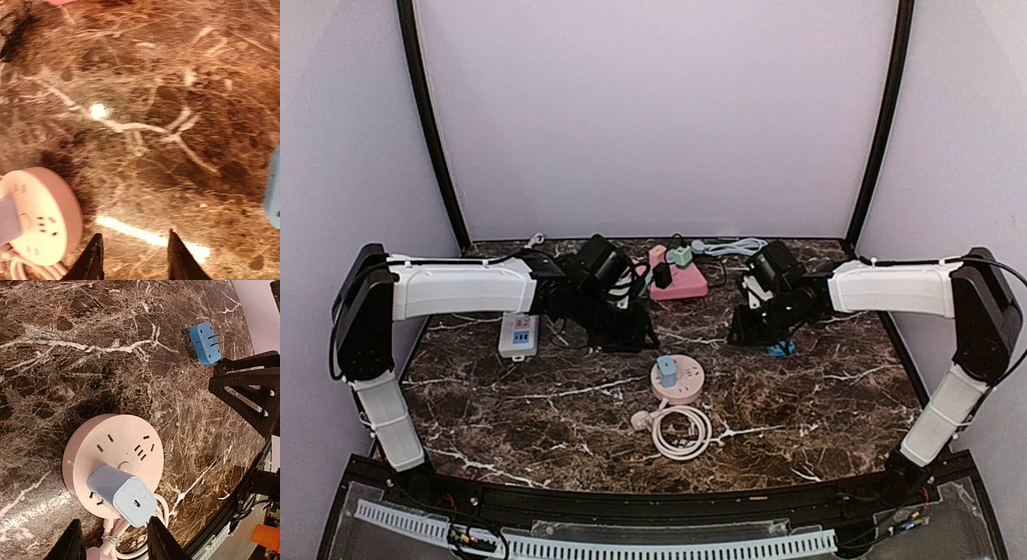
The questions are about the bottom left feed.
**how far sideways is the plug near (124, 495) from the tool tip
I need it in cm.**
Lining my fingers up with the plug near (124, 495) takes a sideways move of 0.7cm right.

**How long is a straight line from the fingertips to the socket near (122, 455) (cm)?**
From the end effector fingertips to the socket near (122, 455) it is 8.8cm.

**How far to go forward till I'm level with the plug near (124, 495) (cm)?**
The forward distance from the fingertips along the gripper's axis to the plug near (124, 495) is 3.5cm.

